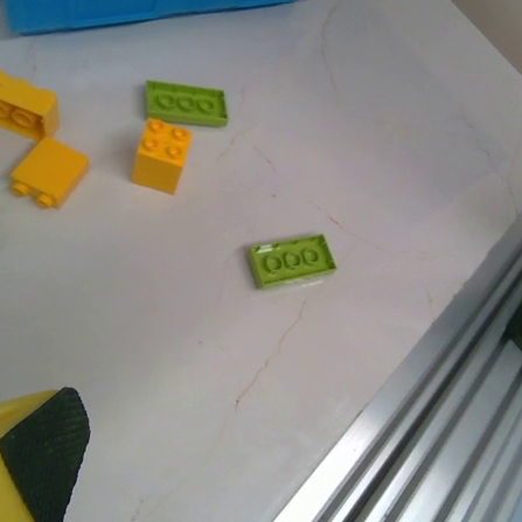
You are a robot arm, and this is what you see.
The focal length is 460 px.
**Question:** Always grabbing the rightmost remaining item in view, which of the green brick located at (171,102) or the yellow brick located at (4,101) gets picked second?
**Answer:** the yellow brick

**Question:** If the yellow brick located at (4,101) is struck on the side facing toward the green brick located at (171,102), which way does it get knocked from the camera's view, left or right?
**Answer:** left

